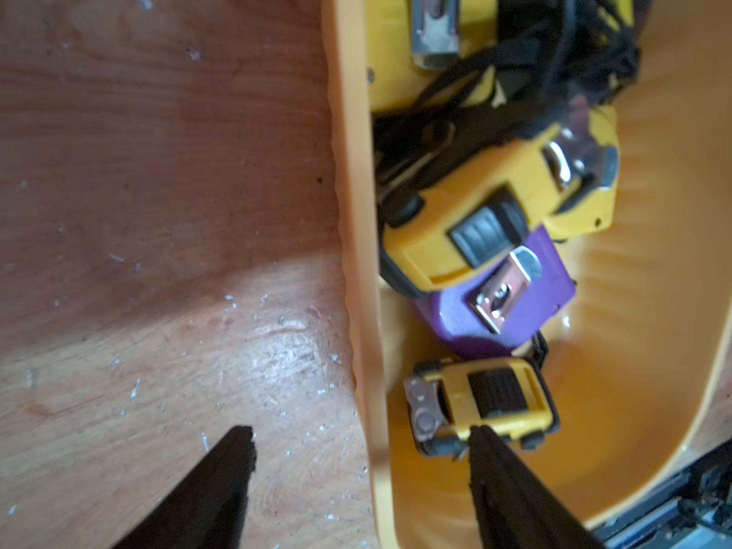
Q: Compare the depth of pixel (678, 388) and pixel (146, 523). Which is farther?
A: pixel (678, 388)
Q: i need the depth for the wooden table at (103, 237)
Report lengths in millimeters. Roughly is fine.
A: 107 millimeters
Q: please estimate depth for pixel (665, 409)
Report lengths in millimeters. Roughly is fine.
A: 150 millimeters
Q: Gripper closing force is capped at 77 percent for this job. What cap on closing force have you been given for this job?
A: My closing force is capped at 77 percent.
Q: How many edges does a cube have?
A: A cube has twelve edges.
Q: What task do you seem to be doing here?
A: I seem to be picking up or putting away tape measures at a yellow bin.
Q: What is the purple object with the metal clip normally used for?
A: Measuring lengths
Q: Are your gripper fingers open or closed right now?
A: Open
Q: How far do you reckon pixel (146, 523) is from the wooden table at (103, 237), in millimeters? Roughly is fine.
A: 91 millimeters
